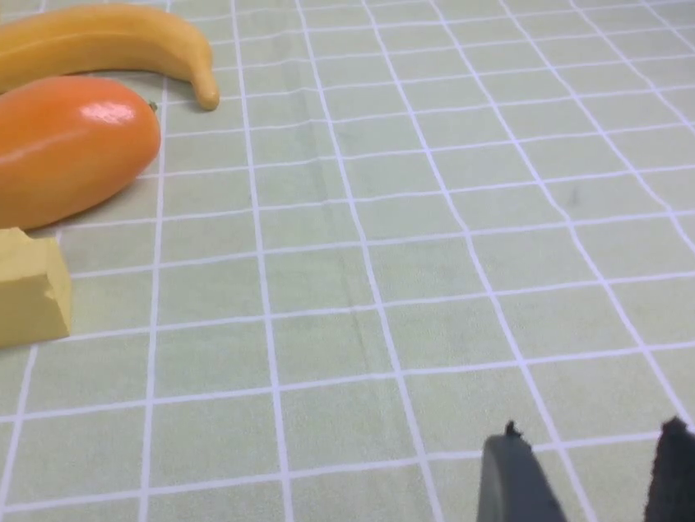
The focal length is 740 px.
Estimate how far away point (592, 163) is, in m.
0.383
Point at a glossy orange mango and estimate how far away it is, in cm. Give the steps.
Position in the image: (48, 149)
Endpoints: (3, 94), (56, 221)
Apparent span = sqrt((56 - 3)^2 + (221 - 94)^2) = 138 px
Actual span: about 6.4 cm
Distance from the camera = focal length * actual span / apparent span = 740 * 6.4 / 138 = 34.3 cm
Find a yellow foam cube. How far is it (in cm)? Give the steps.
Position in the image: (12, 282)
Endpoints: (3, 229), (22, 344)
Apparent span = sqrt((22 - 3)^2 + (344 - 229)^2) = 117 px
Actual span: about 4.8 cm
Distance from the camera = focal length * actual span / apparent span = 740 * 4.8 / 117 = 30.4 cm
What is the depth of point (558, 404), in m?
0.277
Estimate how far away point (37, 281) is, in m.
0.291
